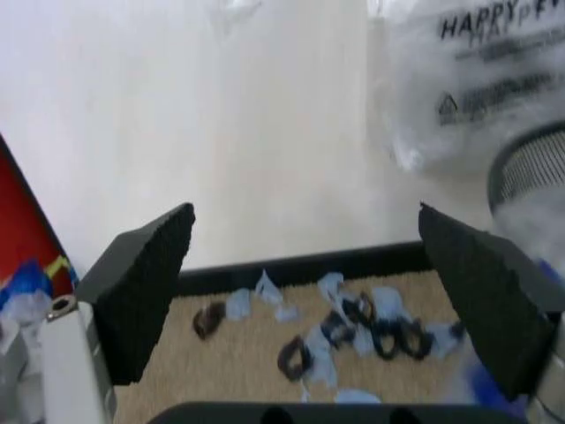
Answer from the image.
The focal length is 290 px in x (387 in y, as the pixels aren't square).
What is the depth value of point column 252, row 167? -> Looks like 473 mm.
i need the depth for point column 414, row 298 -> It's 483 mm away.
How much farther into the scene does point column 24, row 71 lie than point column 537, row 89? -> It's 130 mm farther away.
